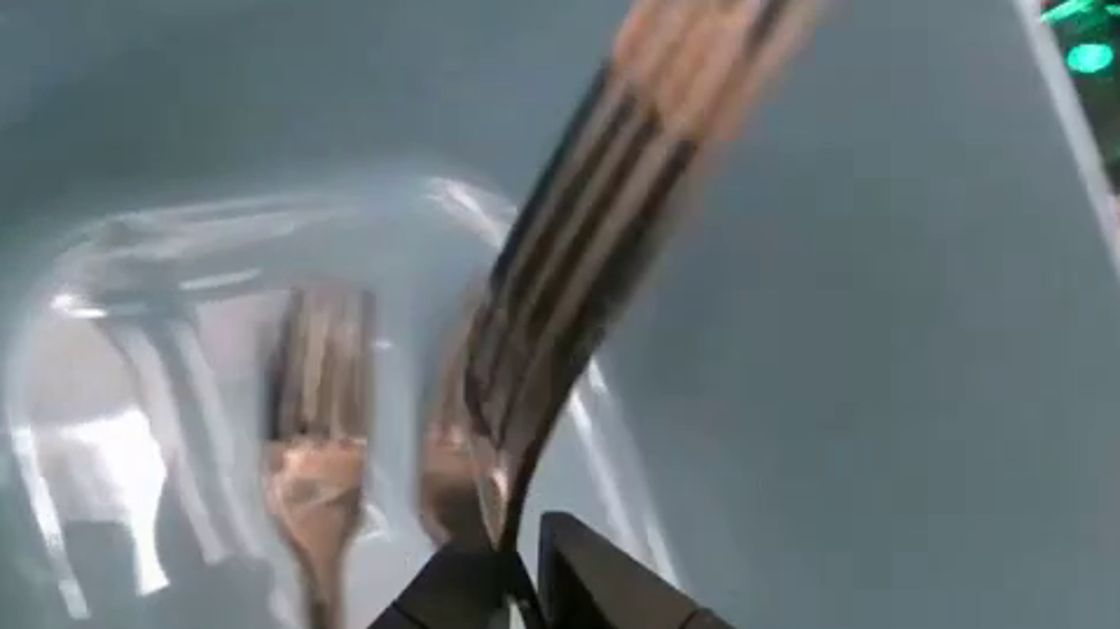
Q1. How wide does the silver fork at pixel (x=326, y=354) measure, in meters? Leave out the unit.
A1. 0.023

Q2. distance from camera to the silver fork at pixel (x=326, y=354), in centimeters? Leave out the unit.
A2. 18.3

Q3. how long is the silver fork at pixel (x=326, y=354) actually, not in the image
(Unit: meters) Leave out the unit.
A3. 0.077

